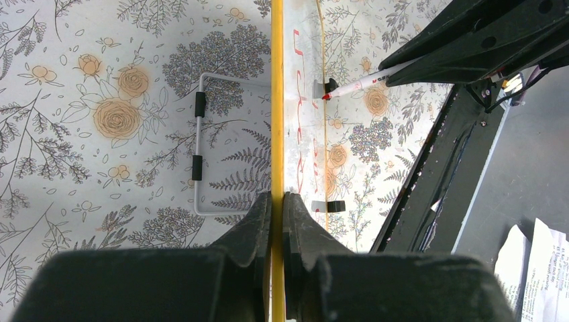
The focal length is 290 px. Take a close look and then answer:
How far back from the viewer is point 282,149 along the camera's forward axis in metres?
0.14

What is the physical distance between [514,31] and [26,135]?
1.250 feet

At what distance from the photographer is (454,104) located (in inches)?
18.99

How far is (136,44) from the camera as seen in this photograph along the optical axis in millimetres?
288

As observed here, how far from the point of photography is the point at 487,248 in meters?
0.49

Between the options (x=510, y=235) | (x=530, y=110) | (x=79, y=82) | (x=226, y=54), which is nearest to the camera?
(x=79, y=82)

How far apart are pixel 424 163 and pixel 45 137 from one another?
469 millimetres

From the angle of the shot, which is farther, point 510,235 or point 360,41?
point 510,235

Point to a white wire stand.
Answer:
(198, 144)

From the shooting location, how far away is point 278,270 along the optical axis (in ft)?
0.39

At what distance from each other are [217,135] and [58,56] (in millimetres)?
158

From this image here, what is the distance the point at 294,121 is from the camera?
169 mm

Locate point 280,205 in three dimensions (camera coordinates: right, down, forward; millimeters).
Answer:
(-2, 19, 129)

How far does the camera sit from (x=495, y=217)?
0.51m

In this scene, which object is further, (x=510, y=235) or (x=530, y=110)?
(x=530, y=110)

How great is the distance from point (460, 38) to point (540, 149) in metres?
0.55

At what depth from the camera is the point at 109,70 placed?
27.6 cm

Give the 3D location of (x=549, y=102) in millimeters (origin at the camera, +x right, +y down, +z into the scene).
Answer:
(566, -132, 612)
